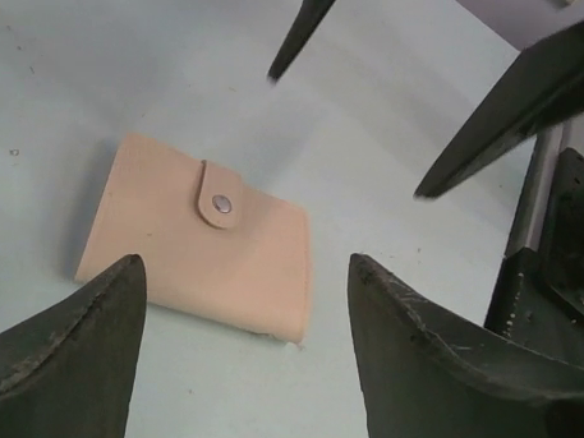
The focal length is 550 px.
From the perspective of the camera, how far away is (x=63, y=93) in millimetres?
276

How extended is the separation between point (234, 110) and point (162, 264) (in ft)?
0.450

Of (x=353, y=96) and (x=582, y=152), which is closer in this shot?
(x=353, y=96)

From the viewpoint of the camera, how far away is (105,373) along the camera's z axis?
10.2cm

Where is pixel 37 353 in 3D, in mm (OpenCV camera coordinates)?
(-38, 20, 80)

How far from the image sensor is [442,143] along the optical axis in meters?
0.430

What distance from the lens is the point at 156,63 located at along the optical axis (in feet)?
1.061

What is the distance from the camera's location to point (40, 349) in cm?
8.2

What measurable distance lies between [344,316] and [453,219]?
0.438 feet

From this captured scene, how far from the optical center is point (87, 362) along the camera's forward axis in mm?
92

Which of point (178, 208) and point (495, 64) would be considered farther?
point (495, 64)

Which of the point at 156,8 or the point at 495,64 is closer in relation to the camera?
the point at 156,8

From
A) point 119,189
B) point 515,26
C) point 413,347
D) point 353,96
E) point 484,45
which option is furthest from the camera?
point 515,26

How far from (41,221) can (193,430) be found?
0.109 m

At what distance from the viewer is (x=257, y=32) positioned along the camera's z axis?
1.289 ft

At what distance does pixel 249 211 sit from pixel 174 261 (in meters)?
0.050

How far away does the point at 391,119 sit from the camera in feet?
1.358

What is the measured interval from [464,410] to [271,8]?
0.401 metres

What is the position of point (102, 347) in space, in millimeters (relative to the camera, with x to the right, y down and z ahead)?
(-35, 24, 101)

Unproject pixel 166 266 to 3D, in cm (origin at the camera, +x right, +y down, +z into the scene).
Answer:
(-5.3, 2.0, 23.0)

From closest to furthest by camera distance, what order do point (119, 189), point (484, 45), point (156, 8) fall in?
point (119, 189) → point (156, 8) → point (484, 45)

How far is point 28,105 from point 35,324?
204mm

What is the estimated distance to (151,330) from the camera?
9.09 inches
